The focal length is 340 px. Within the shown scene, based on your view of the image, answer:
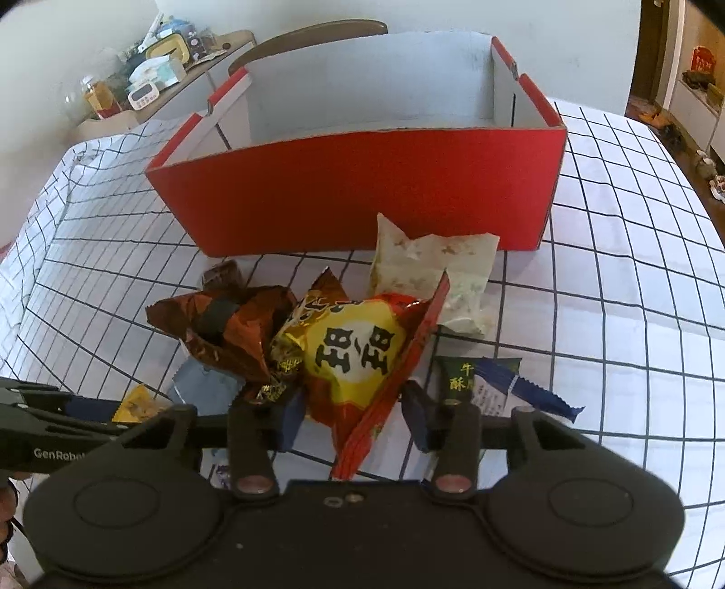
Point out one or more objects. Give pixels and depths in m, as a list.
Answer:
- chip bags (349, 354): 0.133 m

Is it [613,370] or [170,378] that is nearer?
[613,370]

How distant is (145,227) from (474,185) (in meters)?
0.370

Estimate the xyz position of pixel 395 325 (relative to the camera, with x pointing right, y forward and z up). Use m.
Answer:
(0.017, 0.142, -0.007)

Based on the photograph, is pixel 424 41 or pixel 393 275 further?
pixel 424 41

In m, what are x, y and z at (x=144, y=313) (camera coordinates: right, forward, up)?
(-0.197, 0.271, -0.005)

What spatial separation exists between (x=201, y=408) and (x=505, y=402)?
6.95 inches

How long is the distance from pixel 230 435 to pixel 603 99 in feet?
4.258

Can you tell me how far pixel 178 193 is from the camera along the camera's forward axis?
0.211 m

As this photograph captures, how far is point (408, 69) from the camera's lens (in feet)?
0.942

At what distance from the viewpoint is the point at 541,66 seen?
0.732m

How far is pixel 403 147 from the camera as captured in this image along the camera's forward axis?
0.160m

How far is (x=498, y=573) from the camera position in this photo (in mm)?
34

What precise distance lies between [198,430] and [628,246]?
308mm

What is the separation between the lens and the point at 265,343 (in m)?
0.165

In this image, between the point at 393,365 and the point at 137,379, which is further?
the point at 137,379

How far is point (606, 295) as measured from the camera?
0.193 m

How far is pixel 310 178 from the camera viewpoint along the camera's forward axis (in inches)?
7.44
